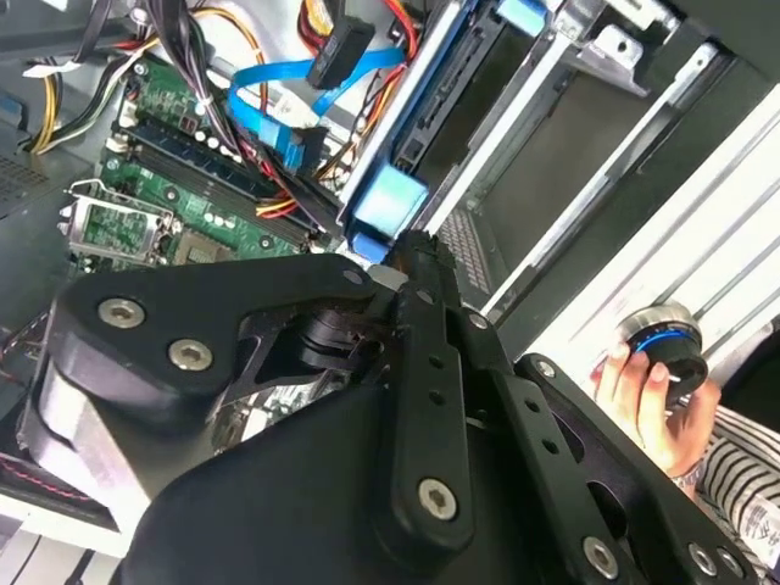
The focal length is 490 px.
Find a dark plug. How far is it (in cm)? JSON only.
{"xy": [341, 49], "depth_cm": 14.9}
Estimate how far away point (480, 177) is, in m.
0.350
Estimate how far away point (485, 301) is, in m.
0.236
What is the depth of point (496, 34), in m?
0.171
